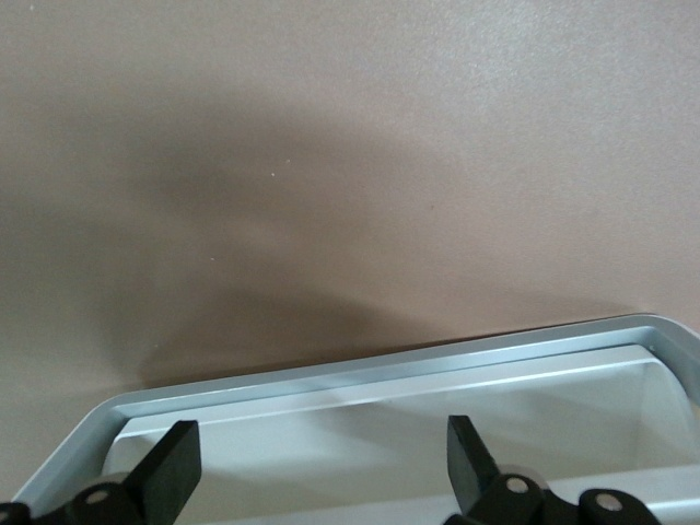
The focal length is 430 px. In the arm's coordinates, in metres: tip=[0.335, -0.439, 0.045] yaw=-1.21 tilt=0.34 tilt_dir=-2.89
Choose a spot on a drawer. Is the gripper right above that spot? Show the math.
Drawer: at (372, 377)
Going straight down, the gripper lands at: (333, 369)
Gap right in the picture ≈ 0.018 m
Gap up in the picture ≈ -0.004 m
Picture right, in the arm's axes = (cos(yaw), sin(yaw)) = (cos(-1.21), sin(-1.21)) = (0.353, -0.936)
Picture up, in the arm's axes = (-sin(yaw), cos(yaw)) = (0.936, 0.353)
Move = gap right × picture right + gap up × picture up = 0.018 × (0.353, -0.936) + (-0.004) × (0.936, 0.353) = (0.003, -0.018) m
Target = tip + move = (0.335, -0.439) + (0.003, -0.018) = (0.338, -0.457) m
Length of the move = √(0.003² + (-0.018)²) = 0.018 m
Lined up (within 0.02 m)? 0.018 < 0.02, so yes
